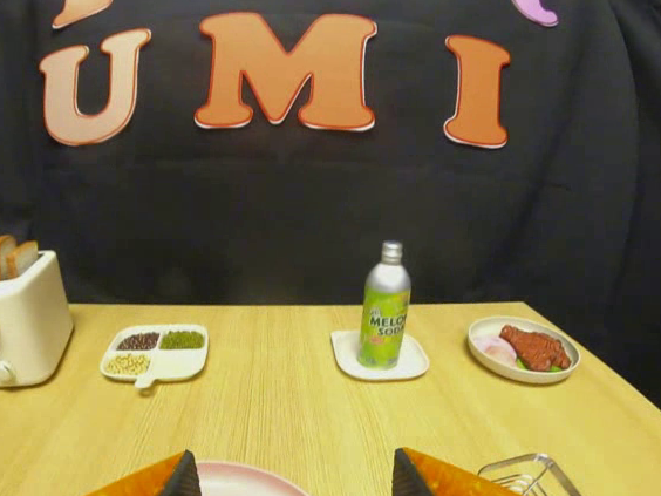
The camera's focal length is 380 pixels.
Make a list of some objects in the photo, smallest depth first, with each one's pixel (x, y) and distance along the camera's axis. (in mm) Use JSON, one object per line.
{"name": "green bottle", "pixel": [387, 291], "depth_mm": 473}
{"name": "brown meat", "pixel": [538, 352], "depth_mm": 498}
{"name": "white divided plate", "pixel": [183, 364], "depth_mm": 514}
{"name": "white divided plate", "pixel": [413, 361], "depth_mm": 539}
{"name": "orange letter", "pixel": [329, 54], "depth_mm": 601}
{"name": "orange letter", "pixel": [475, 121], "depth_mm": 648}
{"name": "orange letter", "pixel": [65, 122], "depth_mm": 666}

